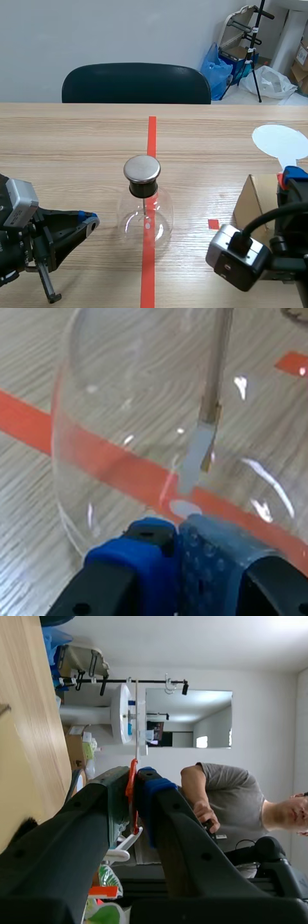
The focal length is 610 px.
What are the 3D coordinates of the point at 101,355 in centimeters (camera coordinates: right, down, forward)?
(-1.3, -2.7, 15.5)

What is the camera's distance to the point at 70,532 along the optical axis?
19.1cm

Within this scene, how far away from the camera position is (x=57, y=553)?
8.03 inches

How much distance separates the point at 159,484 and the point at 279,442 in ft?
0.110

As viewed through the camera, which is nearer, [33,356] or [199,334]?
[199,334]

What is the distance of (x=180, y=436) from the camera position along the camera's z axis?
6.10 inches

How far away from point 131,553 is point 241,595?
2.1 cm

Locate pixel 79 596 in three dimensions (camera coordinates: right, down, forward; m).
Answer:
(-0.012, 0.022, 0.095)

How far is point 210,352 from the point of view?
145mm

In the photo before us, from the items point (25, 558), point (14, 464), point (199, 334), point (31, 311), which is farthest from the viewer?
point (31, 311)

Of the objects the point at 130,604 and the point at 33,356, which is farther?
the point at 33,356

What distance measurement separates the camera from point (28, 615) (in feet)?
0.608

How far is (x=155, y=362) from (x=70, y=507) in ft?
0.183

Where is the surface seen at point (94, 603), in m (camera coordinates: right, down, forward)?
(-0.009, 0.022, 0.093)

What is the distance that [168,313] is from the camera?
0.145 metres

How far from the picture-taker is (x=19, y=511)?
0.216m

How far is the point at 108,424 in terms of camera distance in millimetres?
158

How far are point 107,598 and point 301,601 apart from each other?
0.030 meters

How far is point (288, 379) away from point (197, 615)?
68 mm

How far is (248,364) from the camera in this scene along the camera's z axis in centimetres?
14.9

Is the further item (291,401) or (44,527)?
(44,527)

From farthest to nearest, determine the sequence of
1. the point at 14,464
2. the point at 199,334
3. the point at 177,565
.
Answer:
the point at 14,464 → the point at 199,334 → the point at 177,565

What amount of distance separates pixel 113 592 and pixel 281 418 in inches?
3.14
